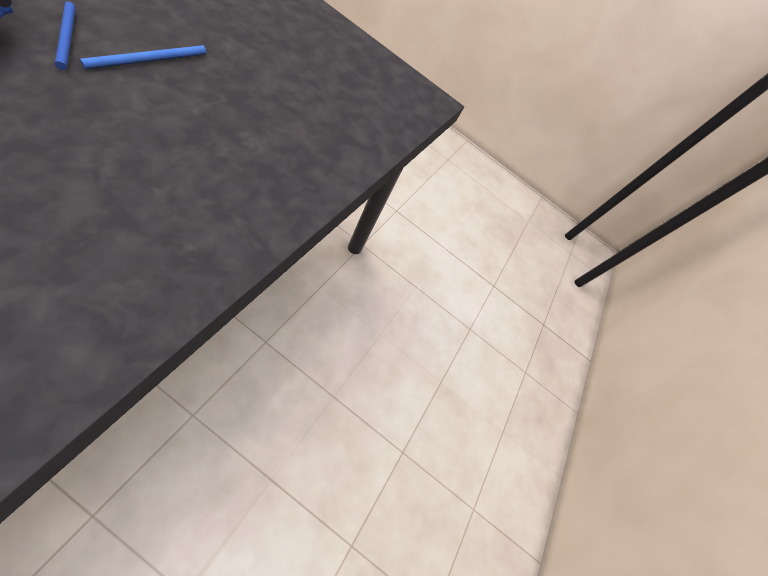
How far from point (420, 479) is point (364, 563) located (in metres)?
0.284

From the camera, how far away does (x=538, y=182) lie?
2209 mm

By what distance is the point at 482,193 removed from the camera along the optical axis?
6.700ft

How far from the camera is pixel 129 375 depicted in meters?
0.424

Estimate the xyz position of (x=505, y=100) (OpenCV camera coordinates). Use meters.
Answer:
(0.692, -1.067, 2.012)

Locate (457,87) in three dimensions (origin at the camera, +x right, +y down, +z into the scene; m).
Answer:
(0.438, -1.194, 2.104)

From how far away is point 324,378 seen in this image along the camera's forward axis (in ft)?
4.024

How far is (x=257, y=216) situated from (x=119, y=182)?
203 millimetres

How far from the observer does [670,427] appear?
110.3cm

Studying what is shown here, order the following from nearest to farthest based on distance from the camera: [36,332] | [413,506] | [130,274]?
[36,332]
[130,274]
[413,506]

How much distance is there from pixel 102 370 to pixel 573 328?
185.7cm

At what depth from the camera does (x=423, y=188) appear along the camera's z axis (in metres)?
1.887

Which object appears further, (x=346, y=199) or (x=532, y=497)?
(x=532, y=497)

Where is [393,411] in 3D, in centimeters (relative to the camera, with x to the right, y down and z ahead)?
(3.4, 43.8, 125.3)

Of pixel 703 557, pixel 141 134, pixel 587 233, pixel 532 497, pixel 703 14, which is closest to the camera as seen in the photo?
pixel 141 134

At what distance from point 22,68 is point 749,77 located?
7.713 ft

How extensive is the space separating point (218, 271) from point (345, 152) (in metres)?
0.377

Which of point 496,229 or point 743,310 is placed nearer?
point 743,310

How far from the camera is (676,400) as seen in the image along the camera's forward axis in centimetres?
114.9

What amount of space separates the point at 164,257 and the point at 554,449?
1496 mm

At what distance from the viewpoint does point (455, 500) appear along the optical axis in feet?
3.868

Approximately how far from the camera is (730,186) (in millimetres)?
1320
